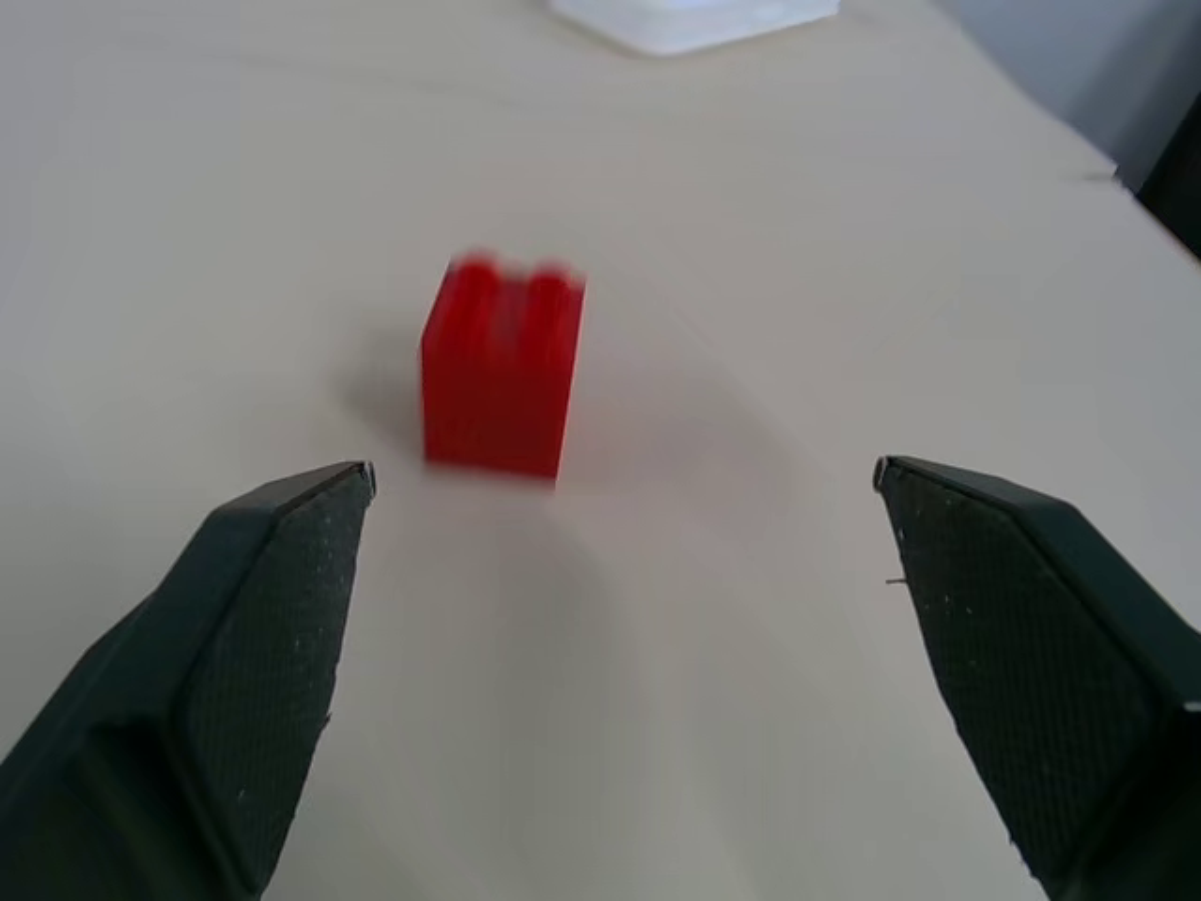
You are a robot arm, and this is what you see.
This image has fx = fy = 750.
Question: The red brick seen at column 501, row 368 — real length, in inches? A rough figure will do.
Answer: 2 inches

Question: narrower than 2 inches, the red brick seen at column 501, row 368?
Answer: yes

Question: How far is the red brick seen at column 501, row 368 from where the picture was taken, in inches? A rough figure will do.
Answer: 6 inches

